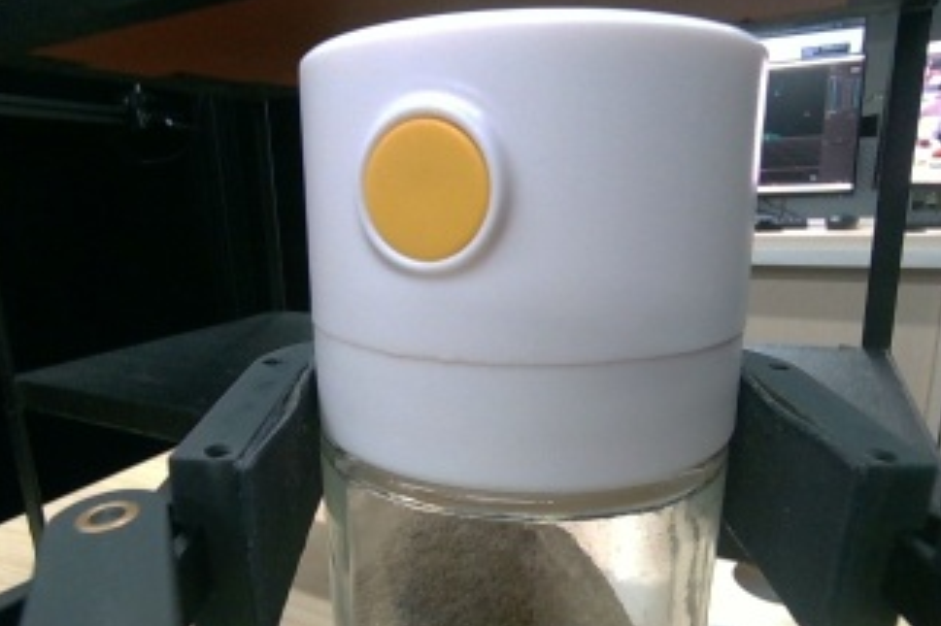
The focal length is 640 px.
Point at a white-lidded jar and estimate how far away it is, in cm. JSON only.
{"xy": [531, 135], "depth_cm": 6.3}
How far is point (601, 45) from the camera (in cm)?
6.1
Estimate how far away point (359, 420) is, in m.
0.080
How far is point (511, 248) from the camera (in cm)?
6.6
